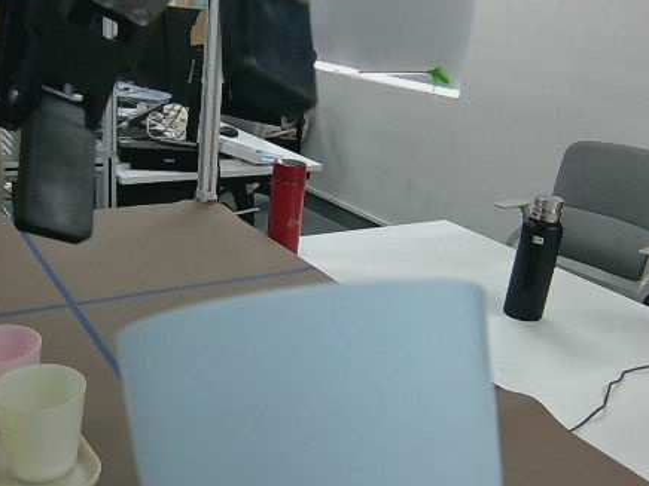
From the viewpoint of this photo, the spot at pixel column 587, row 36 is 278.0 cm away.
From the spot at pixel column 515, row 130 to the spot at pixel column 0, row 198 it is 219.6 cm.
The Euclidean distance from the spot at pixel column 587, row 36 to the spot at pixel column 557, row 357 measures 200.6 cm.
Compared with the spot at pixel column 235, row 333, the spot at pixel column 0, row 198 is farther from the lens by 161.6 cm.
